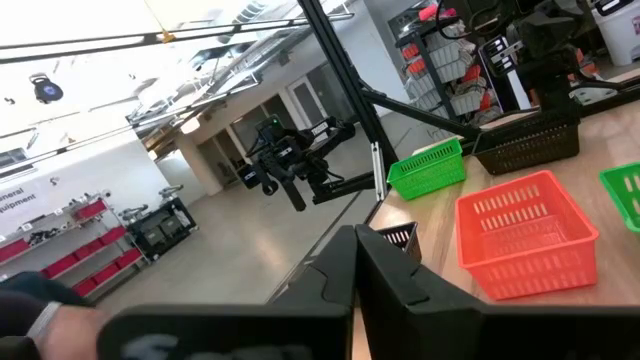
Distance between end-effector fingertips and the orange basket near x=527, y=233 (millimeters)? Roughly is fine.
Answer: 355
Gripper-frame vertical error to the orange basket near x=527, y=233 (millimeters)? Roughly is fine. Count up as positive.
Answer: -134
